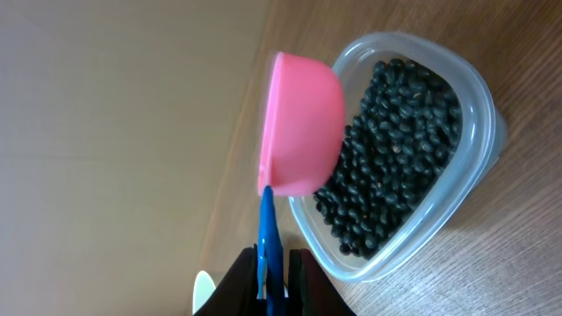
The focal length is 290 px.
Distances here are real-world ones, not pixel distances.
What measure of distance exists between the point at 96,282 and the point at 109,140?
0.430 m

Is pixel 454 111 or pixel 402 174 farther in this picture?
pixel 402 174

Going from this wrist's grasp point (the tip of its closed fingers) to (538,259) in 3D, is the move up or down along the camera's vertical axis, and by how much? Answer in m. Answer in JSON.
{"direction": "down", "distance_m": 0.024}

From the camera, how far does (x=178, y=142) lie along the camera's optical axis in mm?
544

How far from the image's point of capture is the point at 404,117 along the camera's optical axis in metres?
0.184

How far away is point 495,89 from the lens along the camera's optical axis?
18.1 cm

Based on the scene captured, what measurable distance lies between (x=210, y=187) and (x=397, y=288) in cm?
48.5

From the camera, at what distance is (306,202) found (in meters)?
0.251

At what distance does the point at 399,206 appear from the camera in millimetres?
187

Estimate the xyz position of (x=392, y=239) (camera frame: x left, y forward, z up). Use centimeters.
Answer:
(-6.4, 15.9, -4.6)

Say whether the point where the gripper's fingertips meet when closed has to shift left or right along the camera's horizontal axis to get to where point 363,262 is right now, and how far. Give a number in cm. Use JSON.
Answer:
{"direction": "right", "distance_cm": 6.0}

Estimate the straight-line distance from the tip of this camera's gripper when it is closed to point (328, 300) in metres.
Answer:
0.036

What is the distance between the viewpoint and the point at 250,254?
86 mm

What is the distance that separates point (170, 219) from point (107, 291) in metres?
0.298

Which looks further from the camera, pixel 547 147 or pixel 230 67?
pixel 230 67

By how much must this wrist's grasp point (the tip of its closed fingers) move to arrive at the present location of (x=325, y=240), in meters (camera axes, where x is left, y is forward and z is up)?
(-0.038, 0.132, -0.032)

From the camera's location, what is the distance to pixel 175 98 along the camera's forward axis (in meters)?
0.486

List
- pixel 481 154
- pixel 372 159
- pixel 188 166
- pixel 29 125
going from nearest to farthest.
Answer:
pixel 481 154
pixel 372 159
pixel 29 125
pixel 188 166

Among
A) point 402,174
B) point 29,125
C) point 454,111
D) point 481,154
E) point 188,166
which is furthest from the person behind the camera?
point 188,166

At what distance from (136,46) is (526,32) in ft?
1.440

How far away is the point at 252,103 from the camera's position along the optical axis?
1.664 ft

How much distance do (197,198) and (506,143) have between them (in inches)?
23.33

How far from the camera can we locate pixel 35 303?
26.07 inches

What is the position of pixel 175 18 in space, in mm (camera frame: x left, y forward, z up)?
(148, 408, 200)

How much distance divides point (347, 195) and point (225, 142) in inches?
15.80

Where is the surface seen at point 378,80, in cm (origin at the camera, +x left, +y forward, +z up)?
(-7.1, 20.1, 5.5)

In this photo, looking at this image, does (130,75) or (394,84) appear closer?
(394,84)
